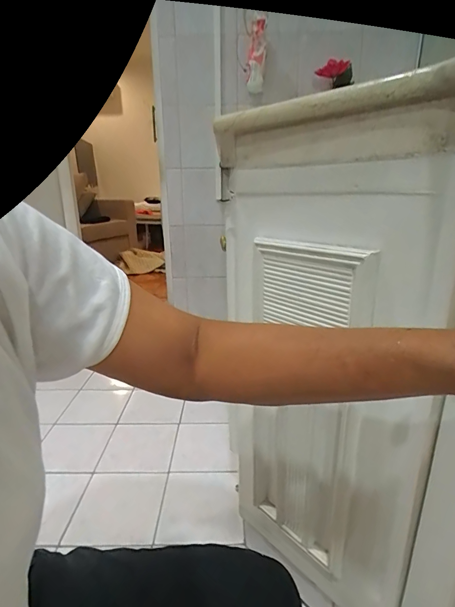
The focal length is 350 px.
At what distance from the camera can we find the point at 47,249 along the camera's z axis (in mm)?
239

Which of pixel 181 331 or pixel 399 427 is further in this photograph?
pixel 399 427

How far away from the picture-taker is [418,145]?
311mm

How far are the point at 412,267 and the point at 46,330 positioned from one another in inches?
13.20

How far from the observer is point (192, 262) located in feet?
4.775

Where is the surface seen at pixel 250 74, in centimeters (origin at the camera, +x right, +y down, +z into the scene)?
(7.9, -77.6, 118.6)

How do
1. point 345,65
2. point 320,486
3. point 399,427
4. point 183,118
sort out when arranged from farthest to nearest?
point 183,118 → point 345,65 → point 320,486 → point 399,427

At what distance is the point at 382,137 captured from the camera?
0.329 m

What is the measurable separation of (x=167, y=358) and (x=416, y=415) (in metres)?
0.262

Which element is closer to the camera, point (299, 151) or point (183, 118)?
point (299, 151)

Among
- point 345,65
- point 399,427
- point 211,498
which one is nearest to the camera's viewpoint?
point 399,427

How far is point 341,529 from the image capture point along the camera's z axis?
0.495 metres

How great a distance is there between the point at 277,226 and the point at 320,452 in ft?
1.032

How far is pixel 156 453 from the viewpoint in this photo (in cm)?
102.2

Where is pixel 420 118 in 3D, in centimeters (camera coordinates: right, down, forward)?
(16.7, -16.1, 30.4)

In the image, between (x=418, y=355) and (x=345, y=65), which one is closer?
(x=418, y=355)

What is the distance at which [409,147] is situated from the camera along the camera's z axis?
318 millimetres

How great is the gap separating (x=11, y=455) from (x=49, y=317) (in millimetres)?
90

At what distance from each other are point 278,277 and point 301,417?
7.96 inches

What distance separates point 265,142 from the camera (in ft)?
1.455

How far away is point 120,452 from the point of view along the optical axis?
102.9 cm

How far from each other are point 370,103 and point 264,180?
160 mm

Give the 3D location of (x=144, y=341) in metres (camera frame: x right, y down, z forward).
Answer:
(-0.067, 0.030, 0.281)
